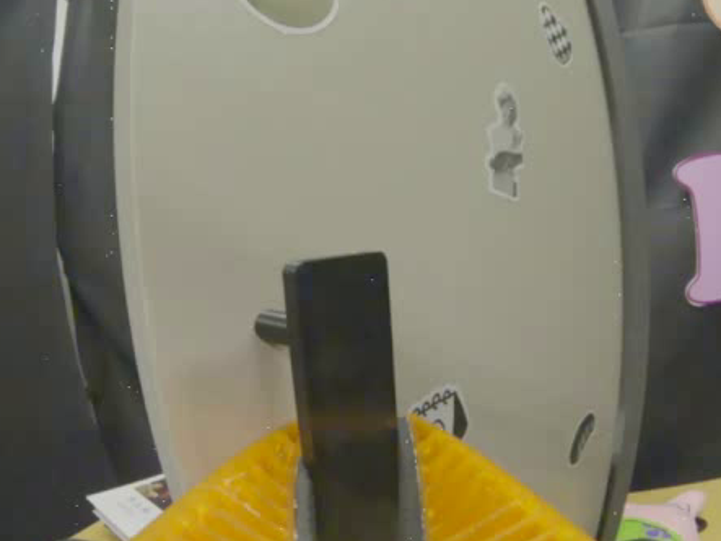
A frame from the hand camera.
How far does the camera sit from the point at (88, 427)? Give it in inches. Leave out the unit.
40.0
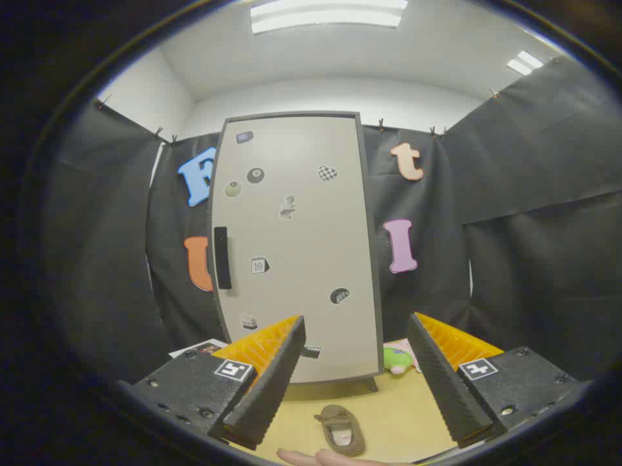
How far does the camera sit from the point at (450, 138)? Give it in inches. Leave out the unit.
31.8
